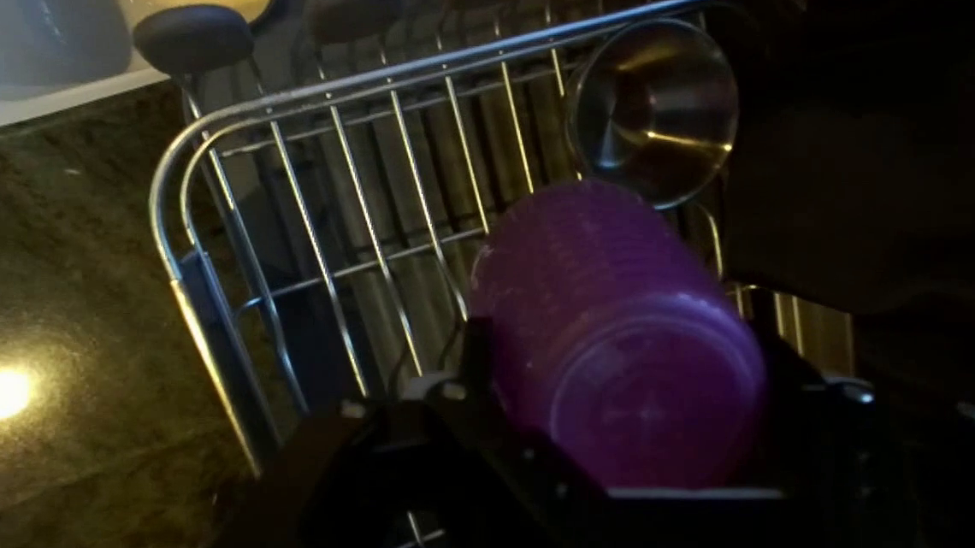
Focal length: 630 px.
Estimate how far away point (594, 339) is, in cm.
13.2
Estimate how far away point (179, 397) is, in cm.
37.9
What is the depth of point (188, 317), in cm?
25.1
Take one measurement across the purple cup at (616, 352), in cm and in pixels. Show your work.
True span ≈ 9.8 cm
Edges: (499, 221), (728, 476)
Span in pixels = √((728 − 499)² + (476 − 221)²) = 343 px
